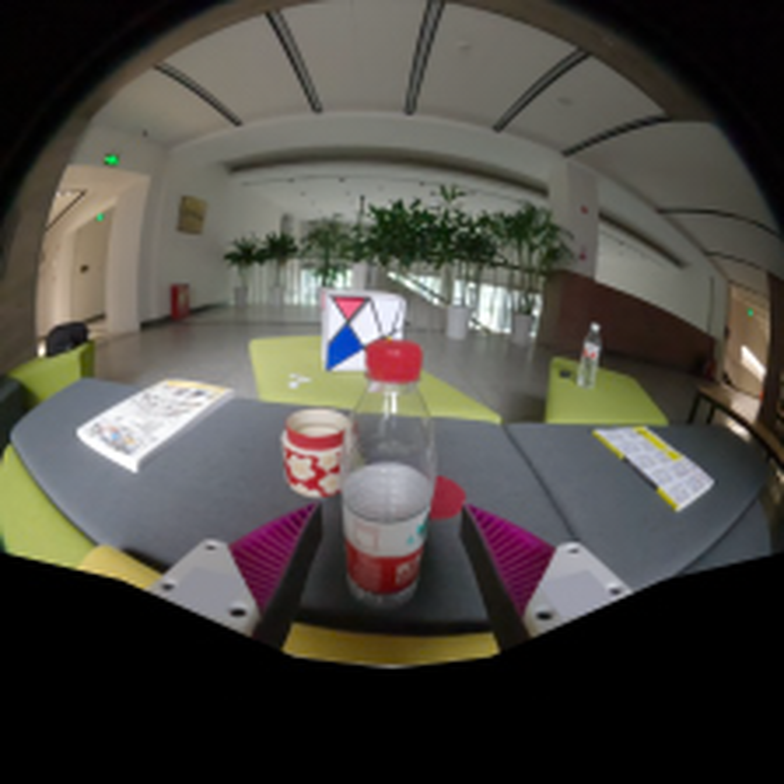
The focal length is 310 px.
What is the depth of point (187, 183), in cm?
326.3
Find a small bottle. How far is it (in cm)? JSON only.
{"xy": [386, 463], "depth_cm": 17.6}
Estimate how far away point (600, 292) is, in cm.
385.2
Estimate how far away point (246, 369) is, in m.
2.069
